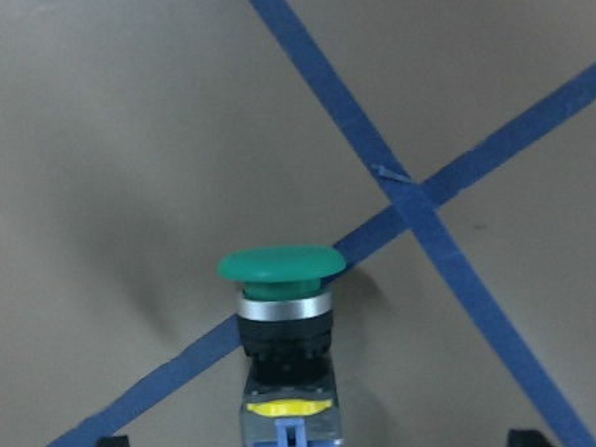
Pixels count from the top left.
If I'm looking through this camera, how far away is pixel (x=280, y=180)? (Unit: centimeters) 20.6
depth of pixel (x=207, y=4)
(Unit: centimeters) 20.3
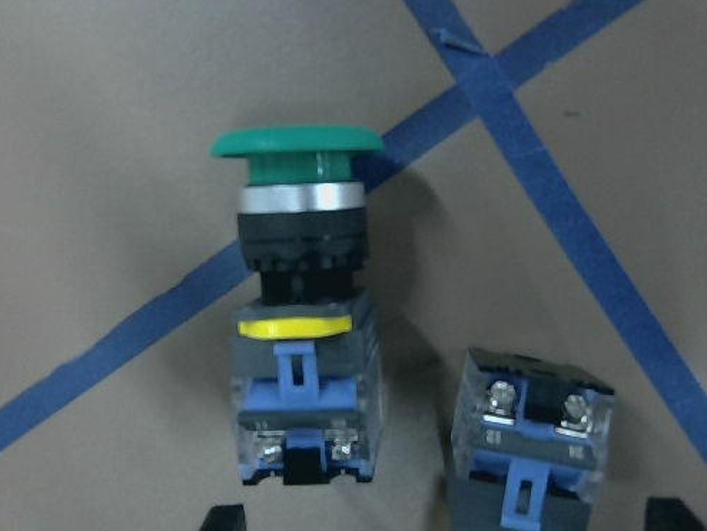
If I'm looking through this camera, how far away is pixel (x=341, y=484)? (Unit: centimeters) 18.1
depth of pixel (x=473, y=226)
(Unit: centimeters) 16.9
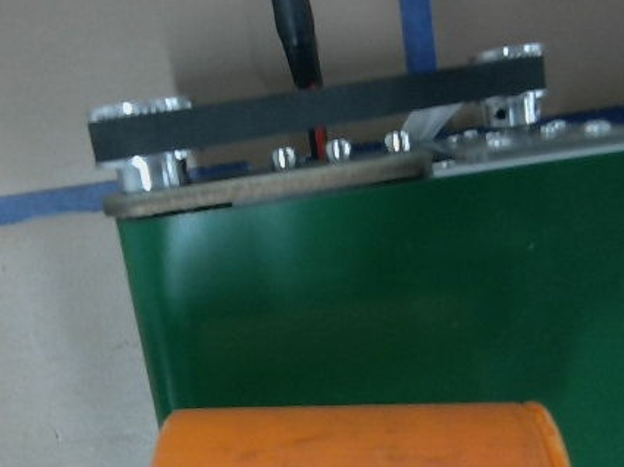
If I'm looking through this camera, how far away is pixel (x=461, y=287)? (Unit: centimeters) 17.3
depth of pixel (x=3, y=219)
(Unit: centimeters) 23.6
